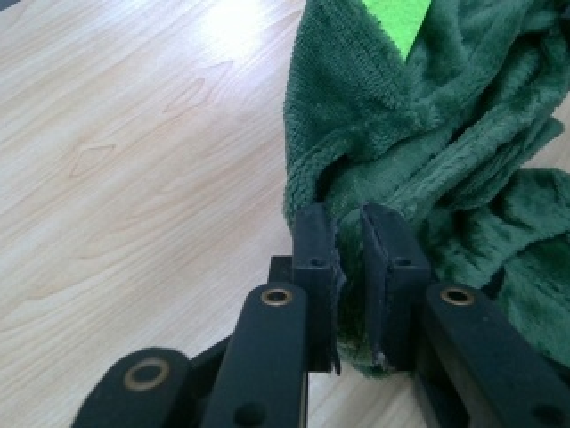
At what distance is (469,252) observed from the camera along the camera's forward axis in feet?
0.536

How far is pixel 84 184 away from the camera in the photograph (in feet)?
0.769

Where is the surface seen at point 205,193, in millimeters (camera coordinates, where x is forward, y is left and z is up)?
(224, 45, 12)

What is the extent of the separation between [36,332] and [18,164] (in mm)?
111

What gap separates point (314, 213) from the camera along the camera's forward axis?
9.6 centimetres

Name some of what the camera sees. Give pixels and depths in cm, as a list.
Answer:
- garment (462, 159): 10.6 cm

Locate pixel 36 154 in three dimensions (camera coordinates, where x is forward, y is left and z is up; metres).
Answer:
(0.249, 0.156, 0.038)

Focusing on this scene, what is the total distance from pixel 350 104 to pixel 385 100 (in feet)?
0.036

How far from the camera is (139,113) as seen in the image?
257mm

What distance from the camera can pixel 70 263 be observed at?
0.211 metres

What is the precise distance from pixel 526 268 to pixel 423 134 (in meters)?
0.098

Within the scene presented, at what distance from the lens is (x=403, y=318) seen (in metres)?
0.077

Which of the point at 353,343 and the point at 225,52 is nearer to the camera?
the point at 353,343

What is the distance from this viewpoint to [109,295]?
20.1cm

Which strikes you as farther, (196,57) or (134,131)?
(196,57)

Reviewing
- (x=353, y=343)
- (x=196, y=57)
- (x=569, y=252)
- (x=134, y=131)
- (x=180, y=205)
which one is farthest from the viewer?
(x=196, y=57)

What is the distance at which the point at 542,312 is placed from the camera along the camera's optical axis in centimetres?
15.2

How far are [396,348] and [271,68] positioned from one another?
230 mm
